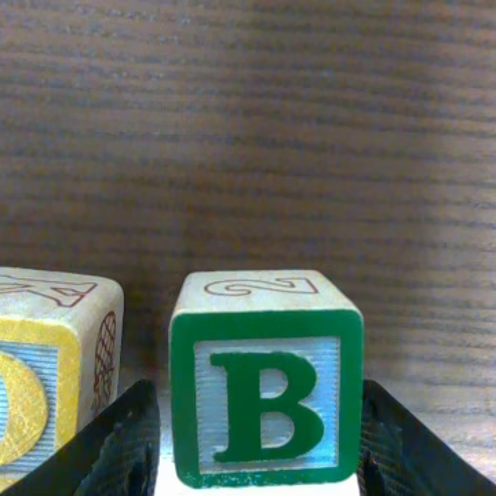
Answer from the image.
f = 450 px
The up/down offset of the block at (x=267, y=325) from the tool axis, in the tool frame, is 3 cm up.
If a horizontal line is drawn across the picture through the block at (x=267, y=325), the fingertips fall below it.
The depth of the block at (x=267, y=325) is 7 cm.
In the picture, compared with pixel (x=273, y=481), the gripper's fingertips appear higher.
